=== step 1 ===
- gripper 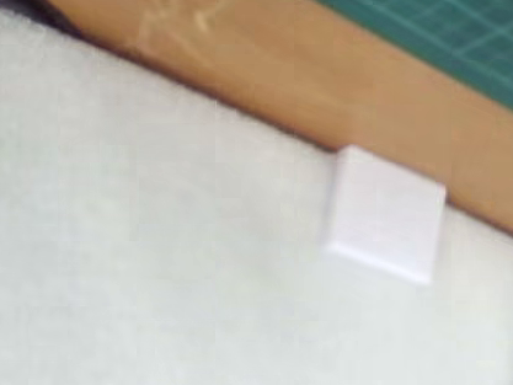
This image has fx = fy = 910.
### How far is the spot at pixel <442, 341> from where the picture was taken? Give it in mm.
553 millimeters.

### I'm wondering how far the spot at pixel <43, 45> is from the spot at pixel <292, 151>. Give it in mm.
139 millimeters.

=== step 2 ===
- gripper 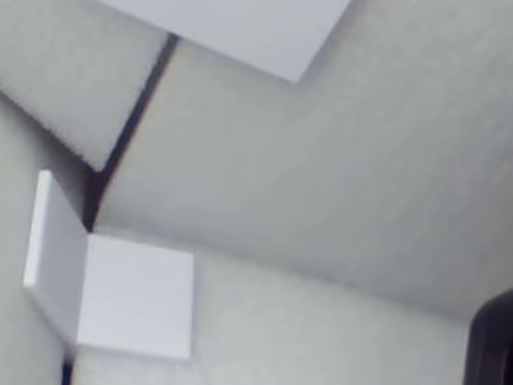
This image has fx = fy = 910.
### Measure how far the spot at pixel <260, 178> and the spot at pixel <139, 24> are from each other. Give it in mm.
108 millimeters.

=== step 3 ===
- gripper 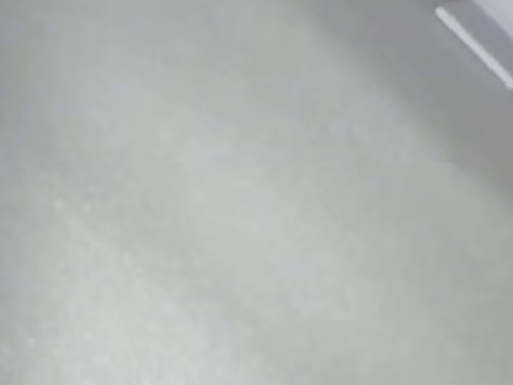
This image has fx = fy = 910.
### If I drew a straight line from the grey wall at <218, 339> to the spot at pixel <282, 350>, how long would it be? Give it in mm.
26 millimeters.

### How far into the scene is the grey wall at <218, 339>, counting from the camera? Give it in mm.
377 millimeters.

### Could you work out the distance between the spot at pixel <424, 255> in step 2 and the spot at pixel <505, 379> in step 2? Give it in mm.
140 millimeters.

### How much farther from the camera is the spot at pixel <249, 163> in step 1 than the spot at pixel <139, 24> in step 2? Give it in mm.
82 millimeters.

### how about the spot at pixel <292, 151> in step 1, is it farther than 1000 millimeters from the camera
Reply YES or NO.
NO.

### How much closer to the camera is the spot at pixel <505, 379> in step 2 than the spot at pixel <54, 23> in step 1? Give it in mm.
67 millimeters.

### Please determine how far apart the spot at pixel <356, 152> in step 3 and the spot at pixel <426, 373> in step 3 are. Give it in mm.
128 millimeters.

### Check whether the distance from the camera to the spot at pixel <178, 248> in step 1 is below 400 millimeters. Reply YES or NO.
NO.

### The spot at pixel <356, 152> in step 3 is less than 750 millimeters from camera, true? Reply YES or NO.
YES.

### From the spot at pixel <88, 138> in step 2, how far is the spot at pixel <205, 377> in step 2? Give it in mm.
136 millimeters.

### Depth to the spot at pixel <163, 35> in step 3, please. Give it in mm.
484 millimeters.

